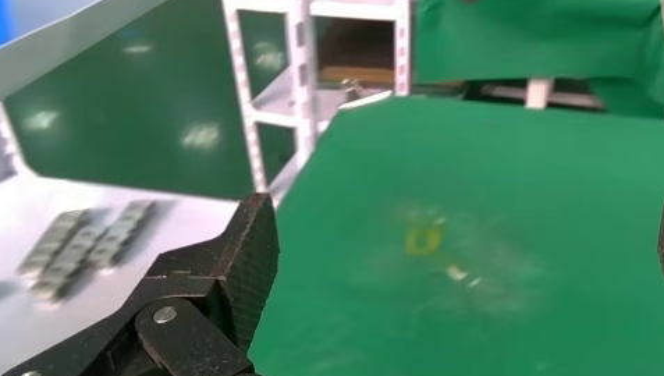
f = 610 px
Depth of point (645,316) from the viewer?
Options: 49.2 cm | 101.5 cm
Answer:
49.2 cm
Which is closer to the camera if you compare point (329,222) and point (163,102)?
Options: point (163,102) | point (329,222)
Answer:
point (329,222)
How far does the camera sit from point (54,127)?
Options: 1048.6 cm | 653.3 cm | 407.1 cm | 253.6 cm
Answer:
253.6 cm
